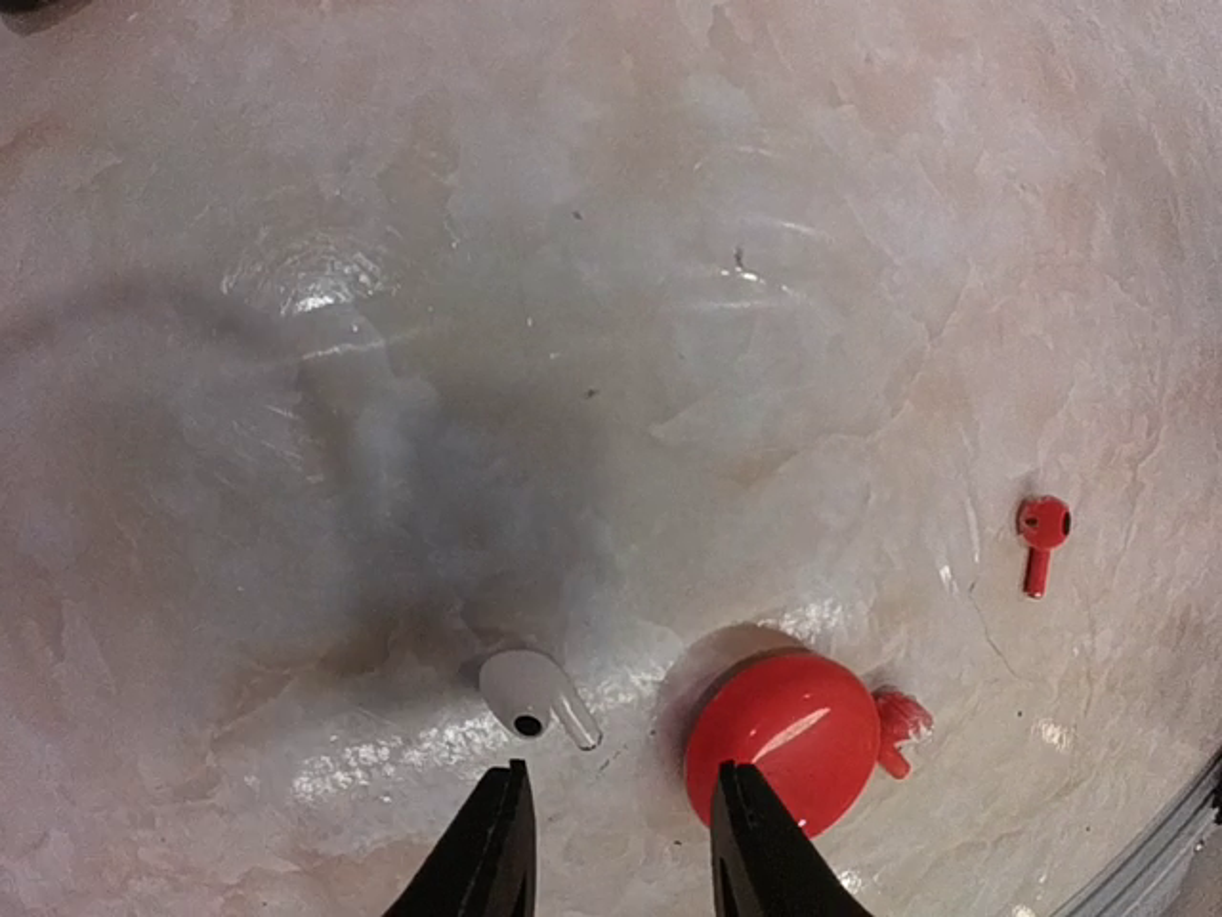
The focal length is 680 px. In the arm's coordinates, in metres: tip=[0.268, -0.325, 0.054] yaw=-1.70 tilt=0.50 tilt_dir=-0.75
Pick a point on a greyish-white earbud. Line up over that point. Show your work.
Greyish-white earbud: at (527, 688)
Where the gripper would land: (554, 688)
Error right in the image ≈ -0.006 m
Error up in the image ≈ 0.001 m
Image right, in the arm's axes = (cos(yaw), sin(yaw)) = (cos(-1.70), sin(-1.70)) = (-0.129, -0.992)
Image up, in the arm's axes = (-sin(yaw), cos(yaw)) = (0.992, -0.129)
Move = error right × image right + error up × image up = -0.006 × (-0.129, -0.992) + 0.001 × (0.992, -0.129) = (0.002, 0.006) m
Goal = tip + move = (0.268, -0.325) + (0.002, 0.006) = (0.270, -0.319) m
Length of the move = √(0.002² + 0.006²) = 0.006 m
Already lined up (within 0.02 m)? 0.006 < 0.02, so yes
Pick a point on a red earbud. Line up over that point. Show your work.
Red earbud: at (1045, 520)
Where the gripper would land: (554, 688)
Error right in the image ≈ 0.141 m
Error up in the image ≈ 0.027 m
Image right, in the arm's axes = (cos(yaw), sin(yaw)) = (cos(-1.70), sin(-1.70)) = (-0.129, -0.992)
Image up, in the arm's axes = (-sin(yaw), cos(yaw)) = (0.992, -0.129)
Move = error right × image right + error up × image up = 0.141 × (-0.129, -0.992) + 0.027 × (0.992, -0.129) = (0.009, -0.143) m
Goal = tip + move = (0.268, -0.325) + (0.009, -0.143) = (0.277, -0.468) m
Length of the move = √(0.009² + (-0.143)²) = 0.143 m
Already lined up (within 0.02 m)? 0.143 ≥ 0.02, so no
